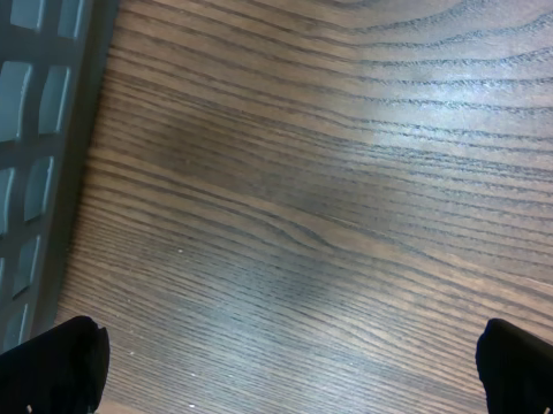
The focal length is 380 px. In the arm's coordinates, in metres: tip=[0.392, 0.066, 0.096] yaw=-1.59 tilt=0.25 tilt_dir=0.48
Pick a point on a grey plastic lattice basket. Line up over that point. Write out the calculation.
Grey plastic lattice basket: pixel (8, 55)
Going straight down, the gripper lands at: (302, 226)
Offset right in the image ≈ -0.080 m
Offset up in the image ≈ 0.071 m
Image right, in the arm's axes = (cos(yaw), sin(yaw)) = (cos(-1.59), sin(-1.59)) = (-0.019, -1.000)
Image up, in the arm's axes = (-sin(yaw), cos(yaw)) = (1.000, -0.019)
Move = offset right * image right + offset up * image up = -0.080 * (-0.019, -1.000) + 0.071 * (1.000, -0.019) = (0.073, 0.079) m
Goal = tip + move = (0.392, 0.066) + (0.073, 0.079) = (0.465, 0.145) m
Distance to move = sqrt(0.073^2 + 0.079^2) = 0.108 m
Lined up before the move (within 0.02 m)? 0.108 >= 0.02, so no
